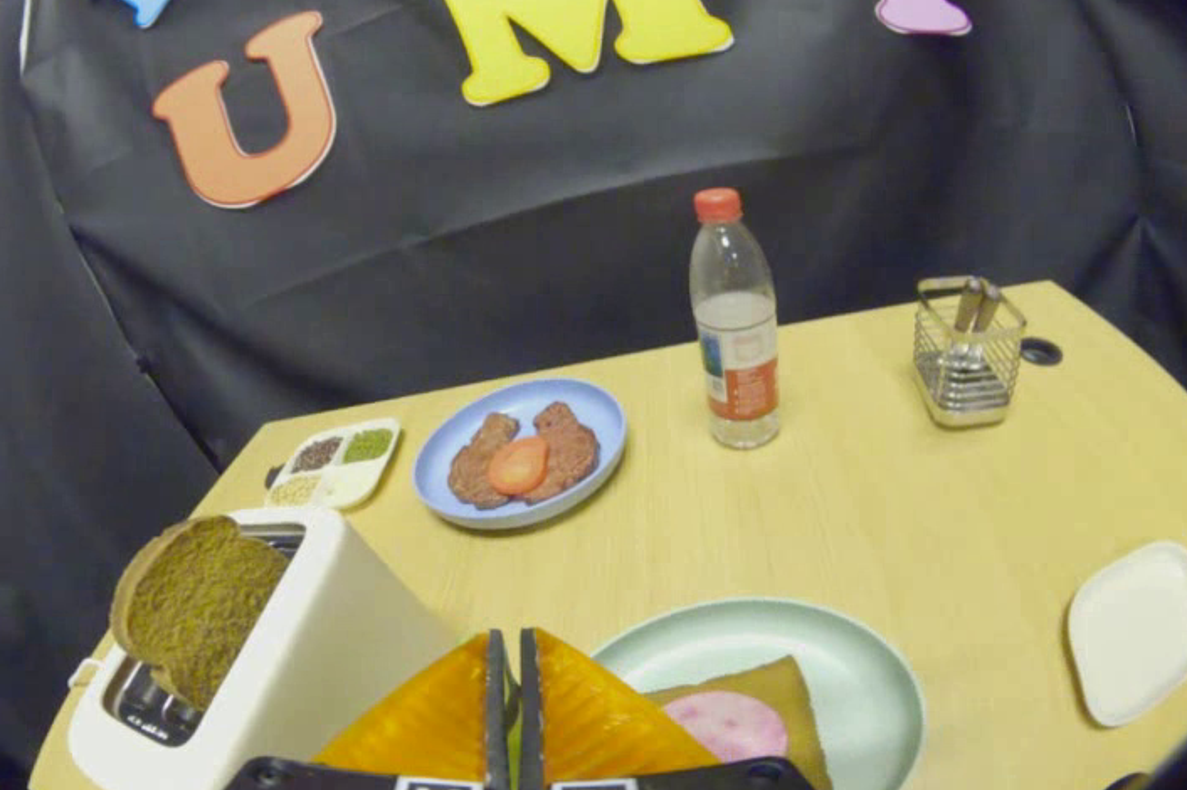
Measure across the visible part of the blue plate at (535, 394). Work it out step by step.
Real size ≈ 20.9 cm
Edge pixels: (426, 503), (619, 407)
Apparent size = √((619 − 426)² + (503 − 407)²) = 216 px
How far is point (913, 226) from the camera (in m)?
0.59
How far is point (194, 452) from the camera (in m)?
0.91
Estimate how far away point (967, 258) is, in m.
0.59
